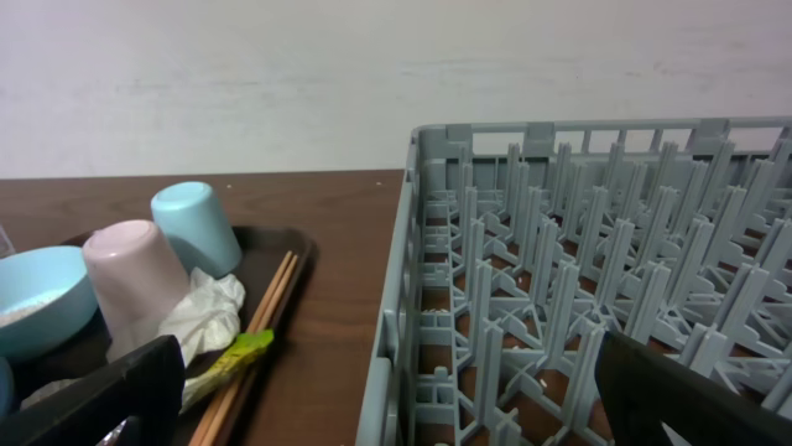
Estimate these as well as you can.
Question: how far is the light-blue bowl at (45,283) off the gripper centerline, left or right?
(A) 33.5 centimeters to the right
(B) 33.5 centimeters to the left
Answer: (B) 33.5 centimeters to the left

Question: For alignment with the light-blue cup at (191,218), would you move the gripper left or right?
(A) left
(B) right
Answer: (A) left

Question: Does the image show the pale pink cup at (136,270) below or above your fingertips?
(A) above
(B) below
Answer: (A) above

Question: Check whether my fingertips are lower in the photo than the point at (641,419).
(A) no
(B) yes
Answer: (A) no

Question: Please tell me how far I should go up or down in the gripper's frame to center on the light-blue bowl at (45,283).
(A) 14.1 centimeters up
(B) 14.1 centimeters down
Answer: (B) 14.1 centimeters down

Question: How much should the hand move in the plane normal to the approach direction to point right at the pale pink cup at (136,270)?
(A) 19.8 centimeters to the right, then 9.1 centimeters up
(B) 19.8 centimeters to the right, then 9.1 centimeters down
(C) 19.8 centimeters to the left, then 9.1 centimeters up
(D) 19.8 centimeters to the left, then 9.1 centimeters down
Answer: (D) 19.8 centimeters to the left, then 9.1 centimeters down

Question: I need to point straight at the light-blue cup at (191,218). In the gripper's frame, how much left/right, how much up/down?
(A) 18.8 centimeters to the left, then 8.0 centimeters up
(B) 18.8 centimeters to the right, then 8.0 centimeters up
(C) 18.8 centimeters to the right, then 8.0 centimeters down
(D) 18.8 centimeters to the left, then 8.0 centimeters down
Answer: (D) 18.8 centimeters to the left, then 8.0 centimeters down

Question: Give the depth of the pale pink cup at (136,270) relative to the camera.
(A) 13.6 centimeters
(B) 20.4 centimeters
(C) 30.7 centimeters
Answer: (C) 30.7 centimeters

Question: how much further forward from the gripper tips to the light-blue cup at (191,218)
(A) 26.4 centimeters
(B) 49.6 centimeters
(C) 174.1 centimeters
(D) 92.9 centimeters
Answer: (A) 26.4 centimeters

